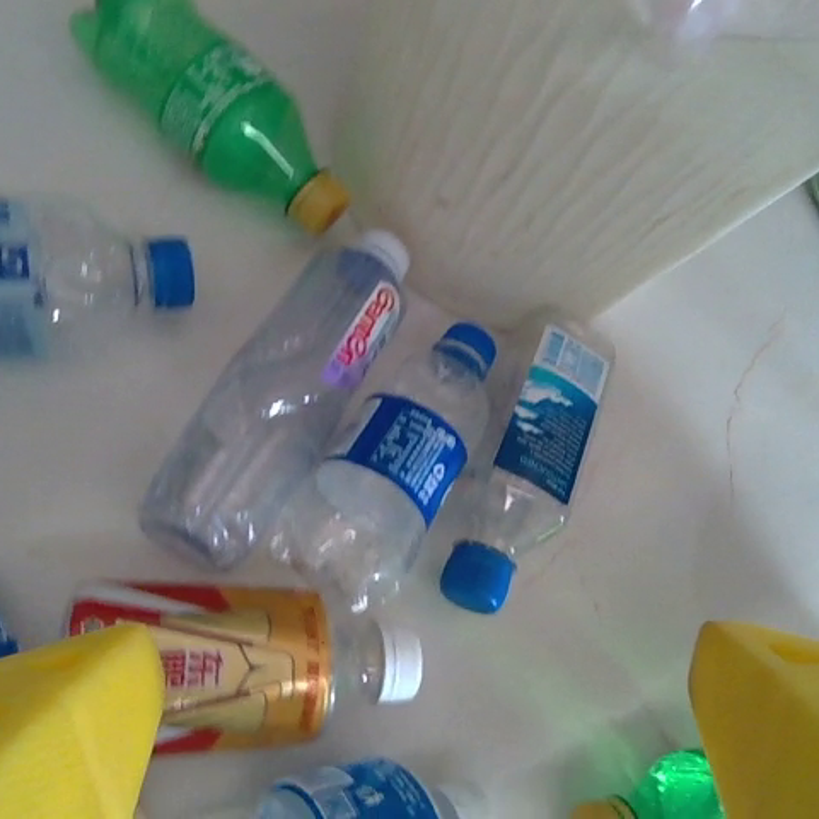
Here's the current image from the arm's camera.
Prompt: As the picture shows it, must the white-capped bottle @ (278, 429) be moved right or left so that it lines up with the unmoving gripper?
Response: Right.

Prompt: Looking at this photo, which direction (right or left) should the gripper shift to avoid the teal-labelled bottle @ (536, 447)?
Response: Left.

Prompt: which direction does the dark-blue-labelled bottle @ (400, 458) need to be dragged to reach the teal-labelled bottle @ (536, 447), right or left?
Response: Right.

